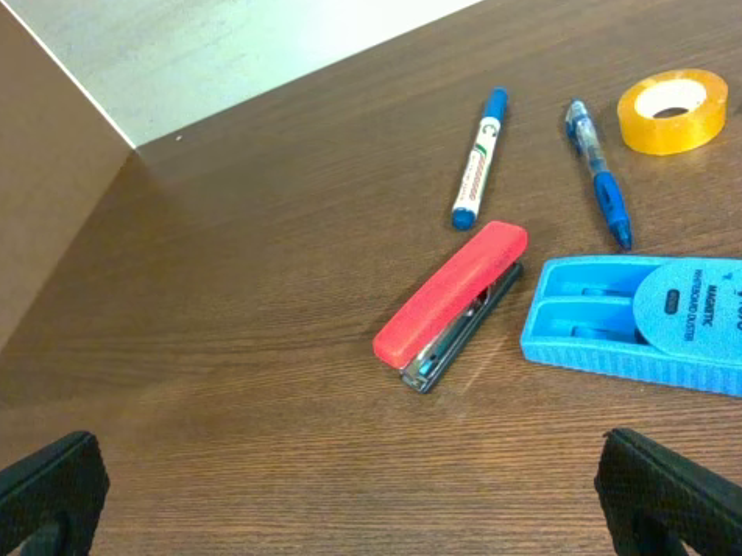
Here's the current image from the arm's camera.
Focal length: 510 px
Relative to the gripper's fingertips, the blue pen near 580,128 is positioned 143 mm right, 16 mm up and 262 mm forward.
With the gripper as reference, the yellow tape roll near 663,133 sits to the right.
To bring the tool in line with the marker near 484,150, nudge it right.
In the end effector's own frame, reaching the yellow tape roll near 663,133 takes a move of 174 mm right, 20 mm up and 222 mm forward.
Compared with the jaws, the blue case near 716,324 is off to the right.
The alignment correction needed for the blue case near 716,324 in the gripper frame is 139 mm right and 30 mm down.
